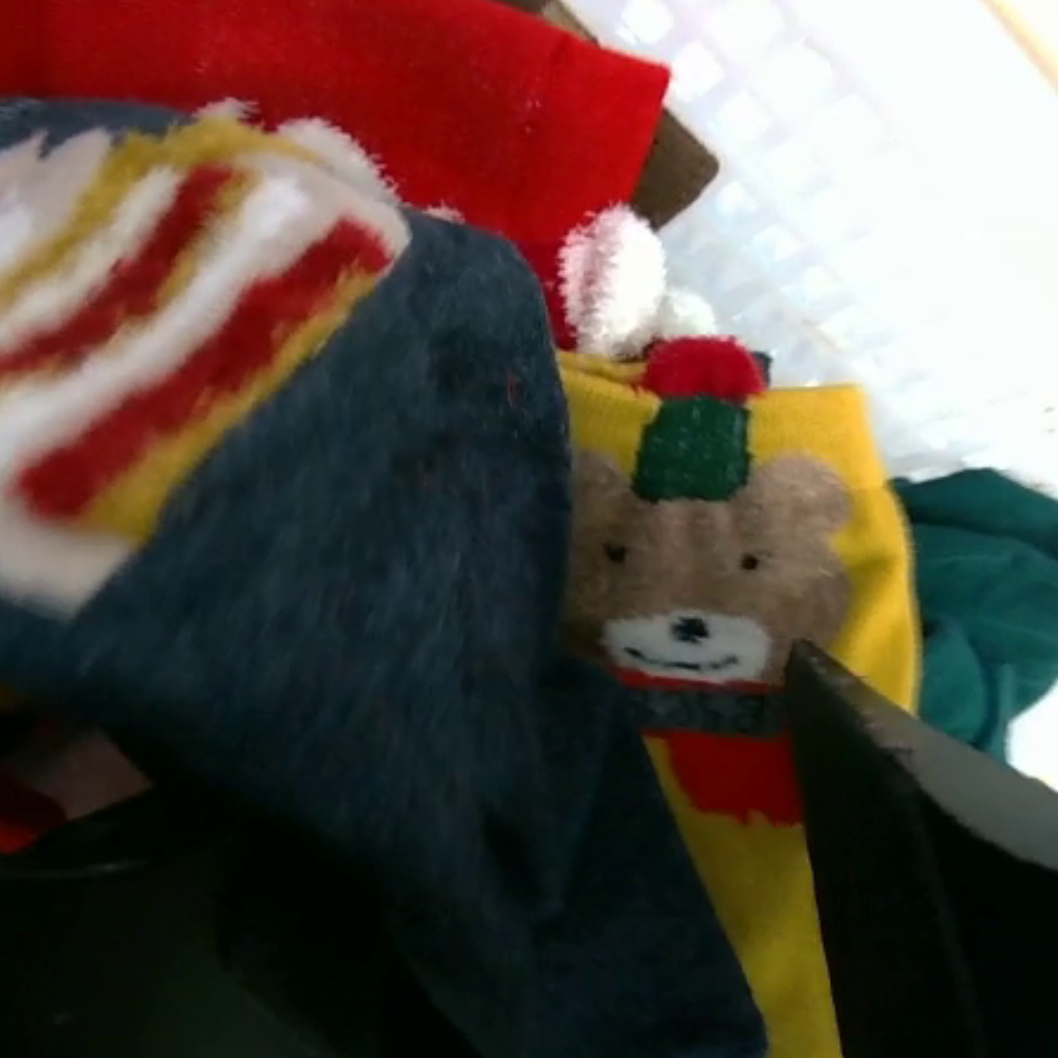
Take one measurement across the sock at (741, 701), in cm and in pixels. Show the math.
True size ≈ 9.2 cm
Opposite edges: (738, 346), (744, 966)
Apparent size = √((744 − 738)² + (966 − 346)²) = 620 px
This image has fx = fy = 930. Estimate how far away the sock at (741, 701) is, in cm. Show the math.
Distance from the camera = focal length × true size ÷ apparent size = 930 × 9.2 ÷ 620 = 13.8 cm
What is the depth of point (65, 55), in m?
0.107
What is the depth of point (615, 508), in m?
0.145
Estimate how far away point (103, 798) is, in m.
0.098
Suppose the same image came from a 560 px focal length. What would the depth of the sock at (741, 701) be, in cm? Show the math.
Distance from the camera = focal length × true size ÷ apparent size = 560 × 9.2 ÷ 620 = 8.3 cm
